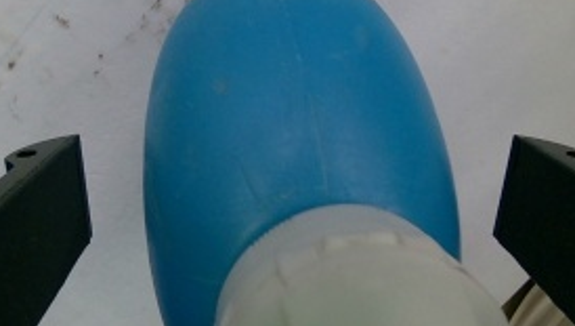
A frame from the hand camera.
<question>Can you measure the spot at (359, 150) to the bottle at (290, 91)? I need it in cm.</question>
<answer>1.3 centimetres</answer>
<question>Which would the camera see as farther away: the spot at (464, 51) or the bottle at (290, 91)?
[A] the spot at (464, 51)
[B] the bottle at (290, 91)</question>
<answer>[A]</answer>
<question>Please determine how far apart the spot at (286, 284) and the spot at (462, 97) are.
[A] 22.1 centimetres
[B] 10.7 centimetres</question>
<answer>[A]</answer>
<question>Distance of the spot at (359, 150) from the lens?
[A] 6.4 centimetres
[B] 9.3 centimetres</question>
<answer>[A]</answer>
<question>Estimate the extra distance from the camera to the spot at (355, 19) compared with the spot at (286, 284). I need it in cm.</question>
<answer>2.5 centimetres</answer>
